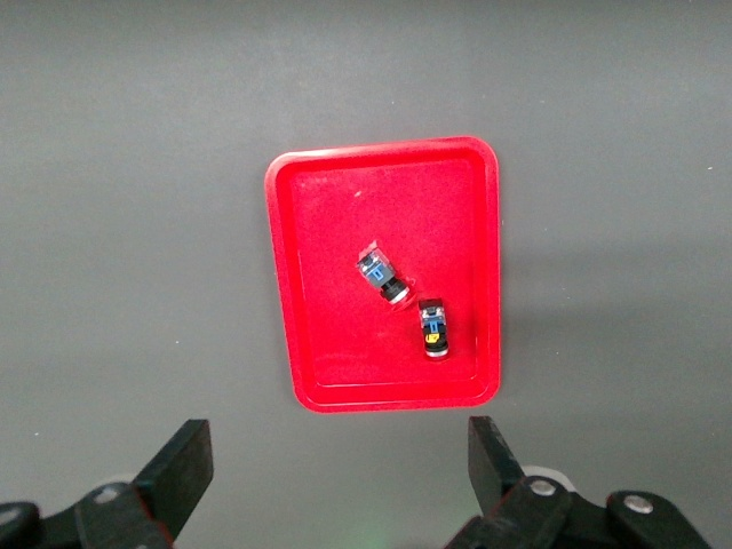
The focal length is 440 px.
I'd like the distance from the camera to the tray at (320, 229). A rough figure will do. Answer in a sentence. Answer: Measured from the camera, the tray at (320, 229) is 22 inches away.
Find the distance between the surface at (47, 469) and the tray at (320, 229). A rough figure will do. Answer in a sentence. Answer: Measured in 3D, the distance from the surface at (47, 469) to the tray at (320, 229) is 22 inches.
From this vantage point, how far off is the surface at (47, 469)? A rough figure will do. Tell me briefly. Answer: The depth of the surface at (47, 469) is 26 inches.
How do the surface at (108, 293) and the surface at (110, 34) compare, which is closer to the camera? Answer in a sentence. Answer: Between the surface at (108, 293) and the surface at (110, 34), the lens is nearest to the surface at (110, 34).
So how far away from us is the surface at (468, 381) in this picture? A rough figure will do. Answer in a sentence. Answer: The surface at (468, 381) appears at a camera distance of 23 inches.
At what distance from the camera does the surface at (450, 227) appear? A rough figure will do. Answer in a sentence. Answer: From where the picture was taken, the surface at (450, 227) is about 21 inches away.
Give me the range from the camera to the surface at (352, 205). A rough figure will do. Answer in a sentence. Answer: The image puts the surface at (352, 205) at a depth of 21 inches.
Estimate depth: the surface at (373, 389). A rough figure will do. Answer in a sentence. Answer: The z-distance from the camera to the surface at (373, 389) is 23 inches.
